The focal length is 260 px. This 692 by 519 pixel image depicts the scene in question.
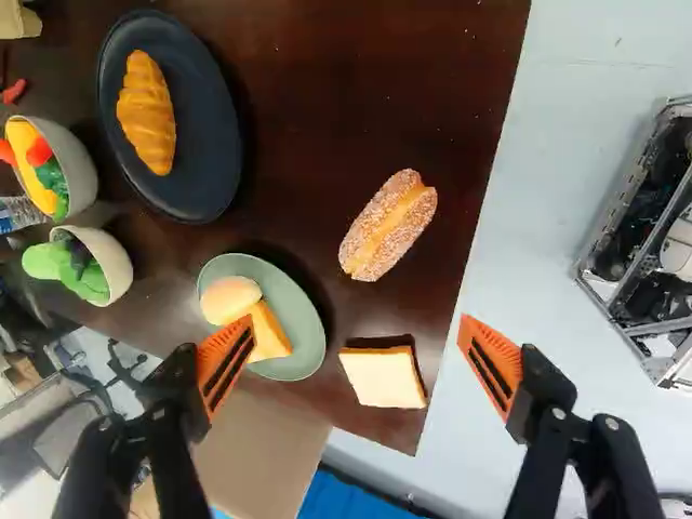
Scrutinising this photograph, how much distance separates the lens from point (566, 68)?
66.0 centimetres

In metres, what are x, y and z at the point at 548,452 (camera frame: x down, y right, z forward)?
(0.066, 0.070, 0.091)

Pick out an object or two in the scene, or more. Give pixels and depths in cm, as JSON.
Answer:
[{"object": "golden-brown ridged croissant", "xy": [147, 114], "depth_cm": 30.9}, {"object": "sugared oblong roll", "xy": [388, 226], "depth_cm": 24.5}, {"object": "round pale green plate", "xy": [310, 330], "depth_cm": 40.7}, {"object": "round black plate", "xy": [204, 162], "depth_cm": 34.8}, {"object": "pale round bun", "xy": [229, 298], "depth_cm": 37.4}, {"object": "dark brown wooden worktop", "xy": [325, 64], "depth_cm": 25.6}]

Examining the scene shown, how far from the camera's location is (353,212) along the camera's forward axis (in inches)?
12.28

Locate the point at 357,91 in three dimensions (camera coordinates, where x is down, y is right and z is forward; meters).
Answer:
(-0.177, 0.001, 0.257)

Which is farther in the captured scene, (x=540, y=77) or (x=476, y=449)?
(x=476, y=449)

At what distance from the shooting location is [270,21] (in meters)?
0.256

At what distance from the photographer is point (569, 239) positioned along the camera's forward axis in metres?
0.827

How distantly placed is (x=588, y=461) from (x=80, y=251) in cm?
65.1

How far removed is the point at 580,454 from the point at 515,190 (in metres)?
0.885

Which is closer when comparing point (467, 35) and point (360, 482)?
point (467, 35)

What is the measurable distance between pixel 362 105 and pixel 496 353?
0.830ft

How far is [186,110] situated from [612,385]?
1546mm

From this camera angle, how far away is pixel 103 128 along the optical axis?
14.58 inches

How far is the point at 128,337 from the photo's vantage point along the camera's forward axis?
0.646 metres

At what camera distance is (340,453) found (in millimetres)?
1931

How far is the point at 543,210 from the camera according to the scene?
0.813 m

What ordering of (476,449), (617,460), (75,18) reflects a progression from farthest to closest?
(476,449) → (75,18) → (617,460)
